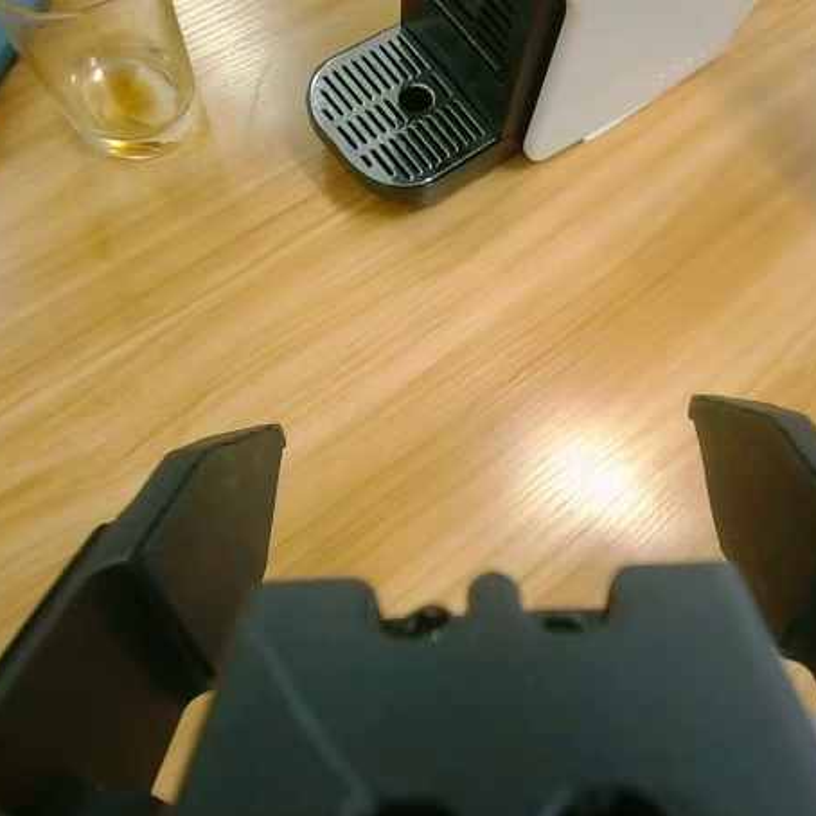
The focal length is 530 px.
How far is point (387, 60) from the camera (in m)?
0.280
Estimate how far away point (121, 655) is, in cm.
7.4
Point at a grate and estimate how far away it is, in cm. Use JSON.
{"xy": [403, 148], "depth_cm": 27.5}
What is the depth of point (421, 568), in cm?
26.5
